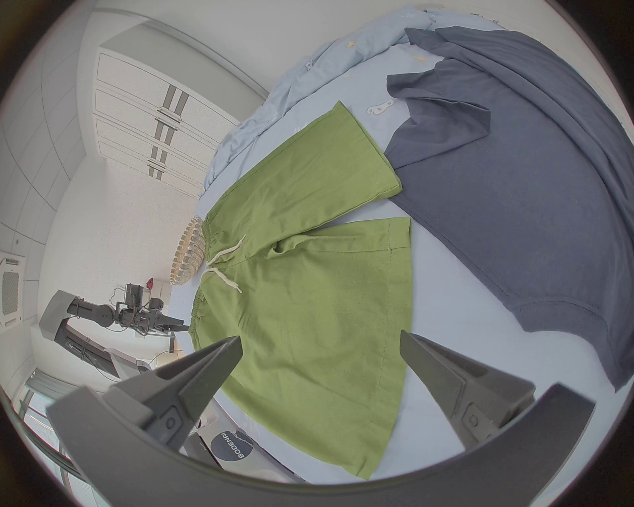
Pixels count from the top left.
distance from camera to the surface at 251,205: 0.37 m
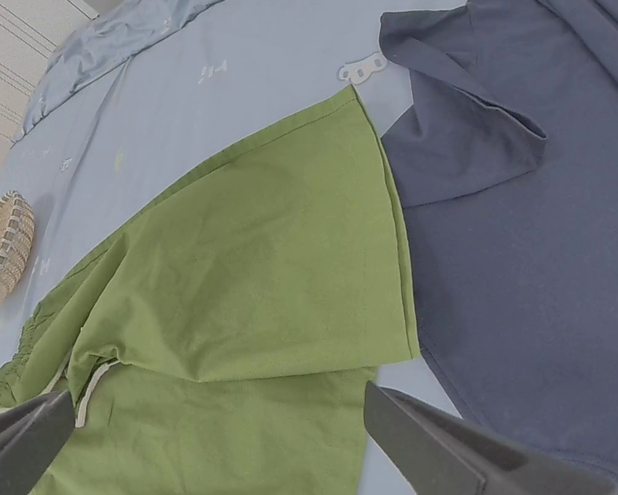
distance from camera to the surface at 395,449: 0.08 m
